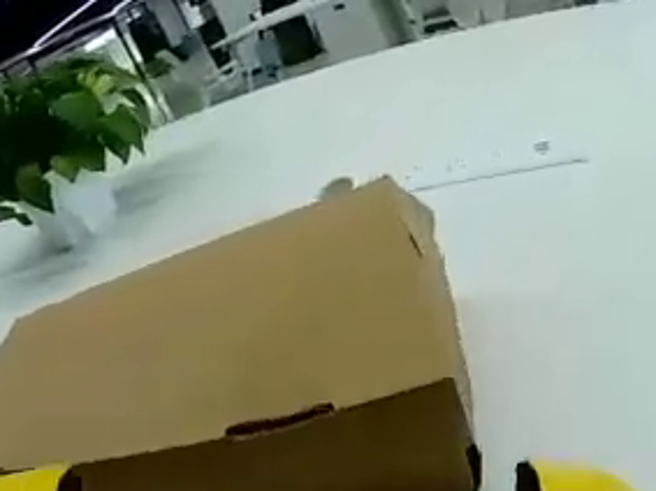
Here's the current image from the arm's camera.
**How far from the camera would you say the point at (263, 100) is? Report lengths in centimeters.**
96.4

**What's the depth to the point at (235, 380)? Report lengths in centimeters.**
18.1

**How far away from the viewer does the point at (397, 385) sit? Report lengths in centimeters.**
15.1

